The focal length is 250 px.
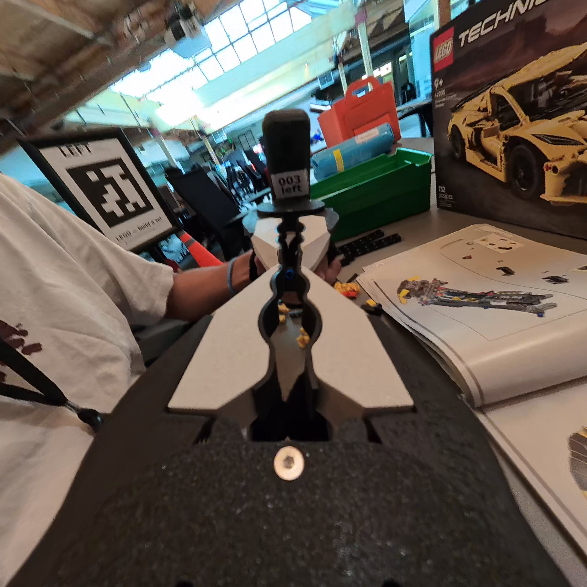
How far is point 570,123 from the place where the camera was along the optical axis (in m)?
0.250

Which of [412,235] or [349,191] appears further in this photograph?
[349,191]

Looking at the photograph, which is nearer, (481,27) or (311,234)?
(311,234)

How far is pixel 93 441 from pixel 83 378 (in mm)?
302

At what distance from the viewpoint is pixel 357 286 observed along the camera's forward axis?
367mm

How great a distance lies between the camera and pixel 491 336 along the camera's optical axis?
191 mm

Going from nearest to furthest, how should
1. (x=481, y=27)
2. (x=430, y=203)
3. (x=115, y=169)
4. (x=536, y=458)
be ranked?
(x=536, y=458) < (x=481, y=27) < (x=430, y=203) < (x=115, y=169)

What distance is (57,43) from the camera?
143.93 inches

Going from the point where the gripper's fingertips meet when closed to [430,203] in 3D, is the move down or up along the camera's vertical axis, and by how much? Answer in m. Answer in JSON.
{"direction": "up", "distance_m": 0.178}

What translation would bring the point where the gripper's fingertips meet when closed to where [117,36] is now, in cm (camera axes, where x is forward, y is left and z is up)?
(364.8, 271.4, 394.5)

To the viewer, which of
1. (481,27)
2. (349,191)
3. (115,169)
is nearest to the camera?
(481,27)

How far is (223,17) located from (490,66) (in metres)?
6.323

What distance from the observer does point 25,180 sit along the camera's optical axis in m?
4.477

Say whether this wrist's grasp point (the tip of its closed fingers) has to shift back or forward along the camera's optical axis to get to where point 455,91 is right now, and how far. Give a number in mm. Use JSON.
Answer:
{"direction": "forward", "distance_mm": 204}

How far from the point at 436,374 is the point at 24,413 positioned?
1.272ft

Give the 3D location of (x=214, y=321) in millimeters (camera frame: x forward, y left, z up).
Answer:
(93, 30, -10)

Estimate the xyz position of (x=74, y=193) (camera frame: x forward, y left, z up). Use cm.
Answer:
(59.5, 52.9, 24.3)

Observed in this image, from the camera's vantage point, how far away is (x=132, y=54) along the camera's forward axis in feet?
12.784

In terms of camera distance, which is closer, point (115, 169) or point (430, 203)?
point (430, 203)

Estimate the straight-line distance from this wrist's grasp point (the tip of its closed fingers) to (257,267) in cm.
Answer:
10.9

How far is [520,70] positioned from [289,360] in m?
0.420

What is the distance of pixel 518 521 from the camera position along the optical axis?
45mm

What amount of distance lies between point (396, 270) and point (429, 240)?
95 mm

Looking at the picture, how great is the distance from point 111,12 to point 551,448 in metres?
6.187

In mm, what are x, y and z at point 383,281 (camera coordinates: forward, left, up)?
(363, -132, 18)

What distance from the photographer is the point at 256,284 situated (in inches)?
4.51

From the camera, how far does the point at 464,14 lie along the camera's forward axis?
1.008 ft
